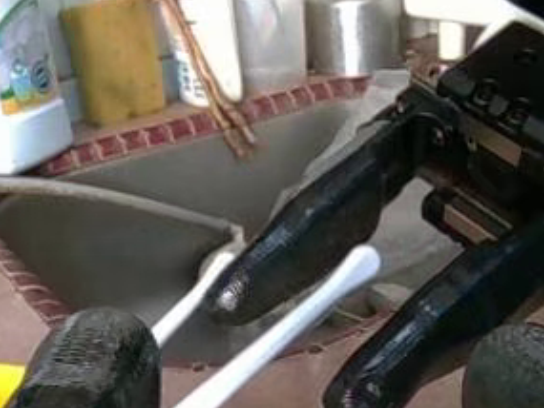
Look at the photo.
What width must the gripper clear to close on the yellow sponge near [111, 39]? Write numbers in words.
sixty-eight millimetres
